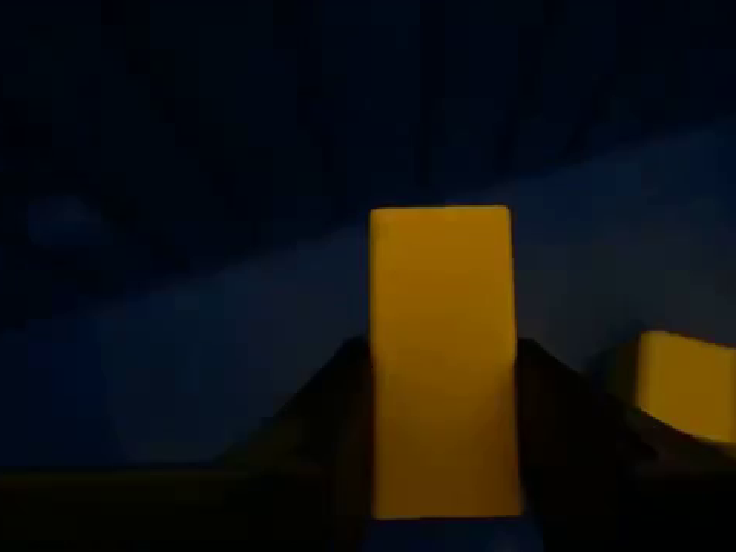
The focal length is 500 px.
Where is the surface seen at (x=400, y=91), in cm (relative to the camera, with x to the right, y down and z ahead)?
(0.9, -5.1, 13.6)

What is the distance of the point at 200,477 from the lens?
0.117 feet

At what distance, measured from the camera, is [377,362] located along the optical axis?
9.2cm

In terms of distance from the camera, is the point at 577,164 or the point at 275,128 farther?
the point at 577,164

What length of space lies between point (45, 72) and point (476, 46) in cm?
9.8

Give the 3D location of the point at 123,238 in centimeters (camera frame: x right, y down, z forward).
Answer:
(-7.7, -1.2, 16.0)

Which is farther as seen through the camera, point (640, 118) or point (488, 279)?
point (640, 118)

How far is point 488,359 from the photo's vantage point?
0.090 meters

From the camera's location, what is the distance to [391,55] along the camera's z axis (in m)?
0.123

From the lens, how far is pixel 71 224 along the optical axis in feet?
0.482

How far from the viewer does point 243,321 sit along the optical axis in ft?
0.633

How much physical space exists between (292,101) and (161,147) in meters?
0.035

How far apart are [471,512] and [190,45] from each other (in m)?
0.107

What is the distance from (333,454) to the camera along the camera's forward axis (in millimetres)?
61

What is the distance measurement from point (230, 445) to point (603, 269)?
0.512ft

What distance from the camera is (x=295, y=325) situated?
0.191m

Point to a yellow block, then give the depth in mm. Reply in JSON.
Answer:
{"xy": [442, 322], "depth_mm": 92}

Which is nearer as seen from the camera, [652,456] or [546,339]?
[652,456]
